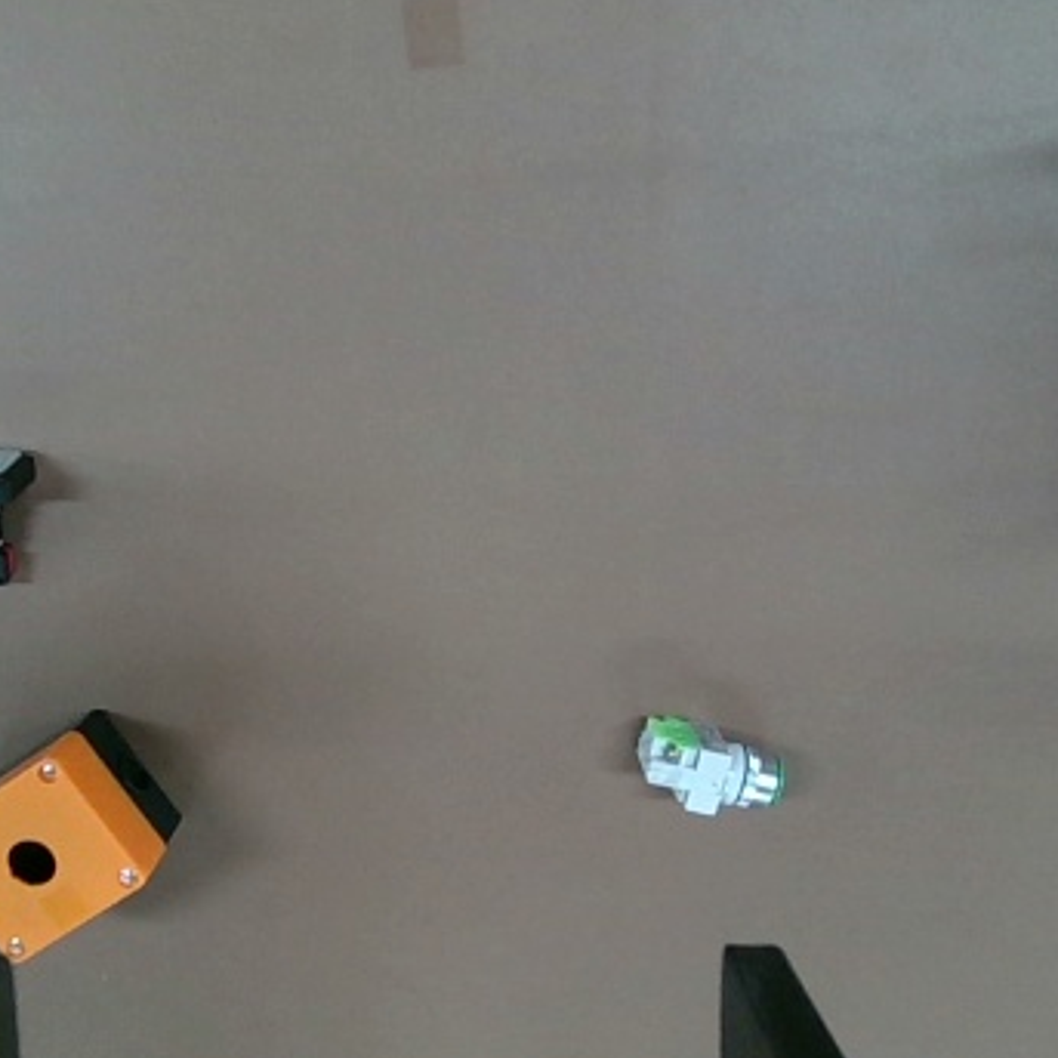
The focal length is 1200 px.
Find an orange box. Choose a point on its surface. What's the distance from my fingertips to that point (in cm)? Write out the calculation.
Where the fingertips would meet: at (375, 977), depth ≈ 16.4 cm
Orange box: at (60, 837), depth ≈ 52.1 cm
Ahead = object depth - fingertip depth = 52.1 - 16.4 = 35.7 cm
Right of the fingertips ≈ -16.0 cm
Down from the fingertips ≈ 7.4 cm
Straight-line distance = √(ahead² + right² + down²) = √(35.7² + (-16.0)² + 7.4²) = 39.8 cm
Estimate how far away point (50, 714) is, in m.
0.58
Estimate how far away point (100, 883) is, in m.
0.52
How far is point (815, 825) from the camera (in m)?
0.57
